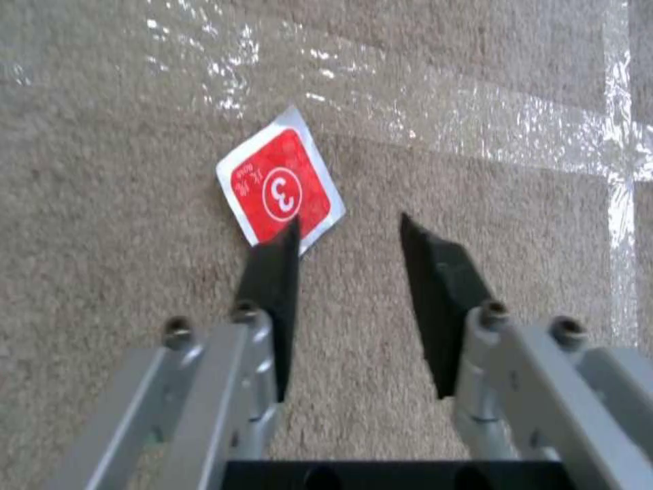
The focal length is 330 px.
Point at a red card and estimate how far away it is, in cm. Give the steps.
Location: (280, 186)
Edge pixels: (233, 212), (325, 165)
Apparent span = sqrt((325 - 233)^2 + (212 - 165)^2) = 103 px
Actual span: about 5.7 cm
Distance = focal length * actual span / apparent span = 330 * 5.7 / 103 = 18.3 cm
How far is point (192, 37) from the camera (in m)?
0.169
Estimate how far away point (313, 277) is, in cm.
19.3
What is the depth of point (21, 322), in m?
0.137
